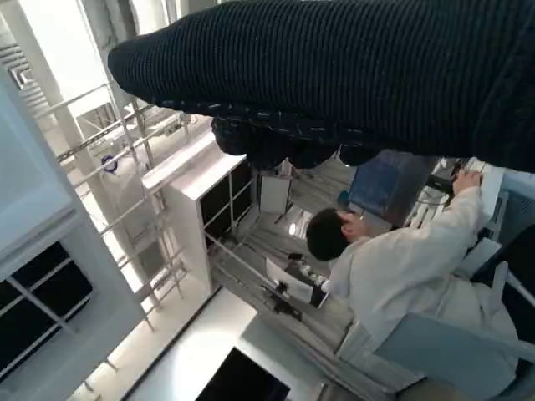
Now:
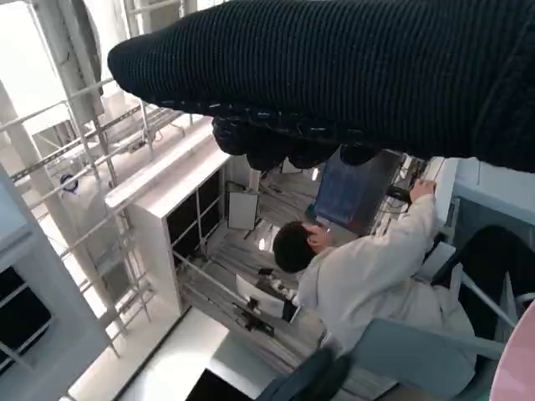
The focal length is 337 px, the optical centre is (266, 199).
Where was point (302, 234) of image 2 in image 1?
[336, 221]
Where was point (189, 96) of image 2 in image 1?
on the gripper
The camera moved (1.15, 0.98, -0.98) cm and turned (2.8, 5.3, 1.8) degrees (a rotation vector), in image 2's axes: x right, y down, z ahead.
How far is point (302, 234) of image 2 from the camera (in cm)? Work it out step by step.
Same point in image 1: (336, 221)
Lens distortion: small
With the camera's turn undone = (336, 221) rotated by (-2.8, -5.3, -1.8) degrees = (305, 235)
Disparity in x = 305 - 302 = 3 px, too small to triangulate
Estimated depth ≈ 124.8 cm
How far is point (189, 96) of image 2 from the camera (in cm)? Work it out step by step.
Same point in image 1: it moves with the camera, so can't triangulate
Estimated depth ≈ 8.1 cm
